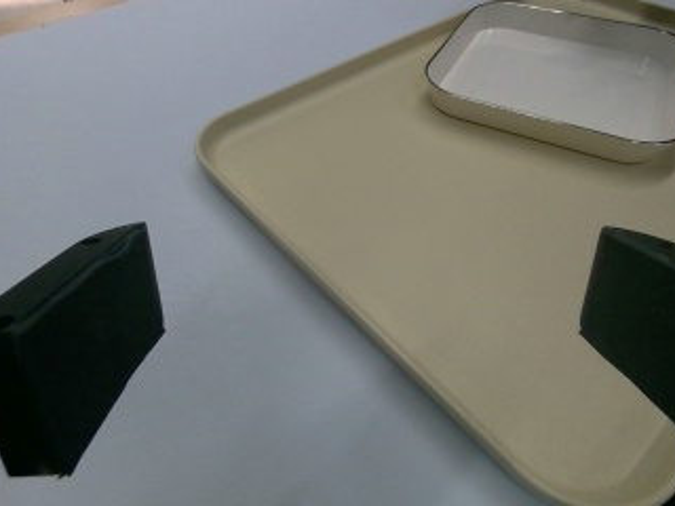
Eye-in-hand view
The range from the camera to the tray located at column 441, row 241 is 221 mm.
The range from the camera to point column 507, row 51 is 336 mm.
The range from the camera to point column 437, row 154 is 263 mm.
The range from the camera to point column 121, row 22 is 386 mm.
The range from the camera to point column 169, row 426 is 166 mm.
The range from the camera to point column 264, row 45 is 356 mm.
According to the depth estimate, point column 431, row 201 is 239 mm from the camera.
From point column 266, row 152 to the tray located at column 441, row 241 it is 114 mm.
